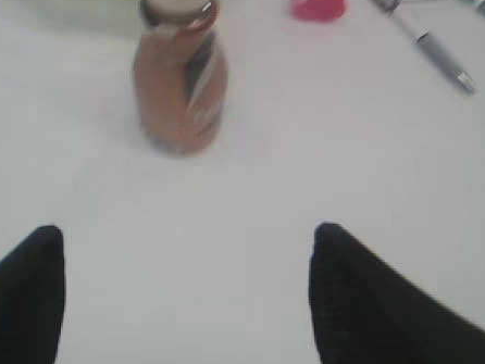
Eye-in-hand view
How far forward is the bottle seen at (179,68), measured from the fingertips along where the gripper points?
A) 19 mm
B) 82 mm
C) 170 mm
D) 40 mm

C

